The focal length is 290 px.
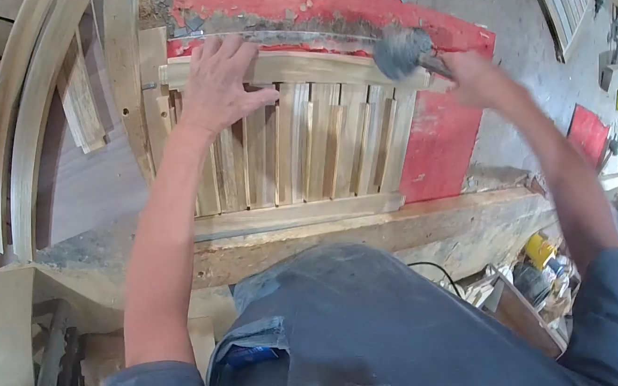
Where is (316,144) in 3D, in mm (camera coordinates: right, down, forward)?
(12, -81, 479)

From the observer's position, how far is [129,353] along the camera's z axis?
22.6cm

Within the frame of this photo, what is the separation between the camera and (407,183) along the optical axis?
601 mm

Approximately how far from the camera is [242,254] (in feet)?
1.647

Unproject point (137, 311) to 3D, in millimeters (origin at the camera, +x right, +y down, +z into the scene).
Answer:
(-179, 119, 241)

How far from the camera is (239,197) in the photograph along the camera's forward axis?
19.02 inches

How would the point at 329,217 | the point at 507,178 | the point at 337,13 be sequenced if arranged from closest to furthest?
the point at 337,13 < the point at 329,217 < the point at 507,178

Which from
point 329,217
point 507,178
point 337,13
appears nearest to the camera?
point 337,13

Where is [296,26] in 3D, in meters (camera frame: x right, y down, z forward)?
(-0.019, -0.252, 0.382)

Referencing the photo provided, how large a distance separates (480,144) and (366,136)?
34.5cm

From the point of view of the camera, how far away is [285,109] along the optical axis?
0.431 metres

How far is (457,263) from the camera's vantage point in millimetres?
2256

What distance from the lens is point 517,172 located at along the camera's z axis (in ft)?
2.392

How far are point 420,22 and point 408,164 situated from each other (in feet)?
0.954

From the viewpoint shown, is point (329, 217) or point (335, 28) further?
point (329, 217)

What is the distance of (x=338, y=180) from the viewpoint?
0.523 m

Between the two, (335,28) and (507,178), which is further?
(507,178)

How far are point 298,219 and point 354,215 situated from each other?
118 mm

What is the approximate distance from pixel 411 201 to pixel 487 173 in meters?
0.272

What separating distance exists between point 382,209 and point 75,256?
60.76 inches

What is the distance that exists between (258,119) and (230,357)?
0.329 m

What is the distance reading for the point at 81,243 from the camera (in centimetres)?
109.9

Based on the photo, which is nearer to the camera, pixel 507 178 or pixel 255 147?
pixel 255 147
